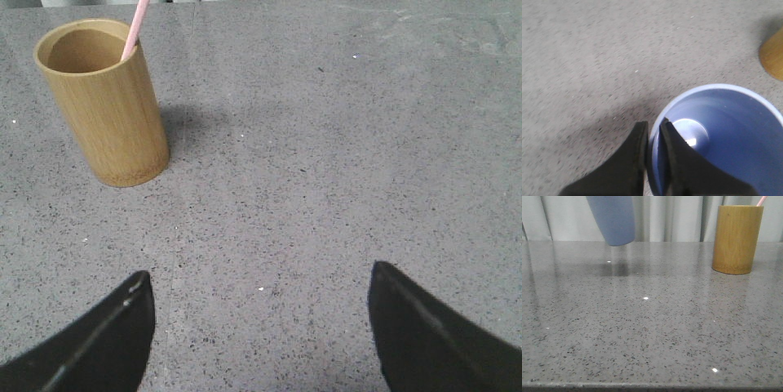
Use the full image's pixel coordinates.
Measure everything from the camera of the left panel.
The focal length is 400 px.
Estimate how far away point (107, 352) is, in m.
0.08
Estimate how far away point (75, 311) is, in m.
0.31
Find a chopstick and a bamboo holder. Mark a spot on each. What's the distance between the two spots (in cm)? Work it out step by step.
Chopstick: pixel (136, 28), depth ≈ 30.2 cm
Bamboo holder: pixel (106, 106), depth ≈ 31.1 cm
Gap in the image plane ≈ 6.1 cm
Depth gap = 31.1 − 30.2 = 0.9 cm
Straight-line distance = √(gap in the image plane² + depth gap²) = √(6.1² + 0.9²) = 6.2 cm
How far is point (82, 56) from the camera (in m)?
0.35
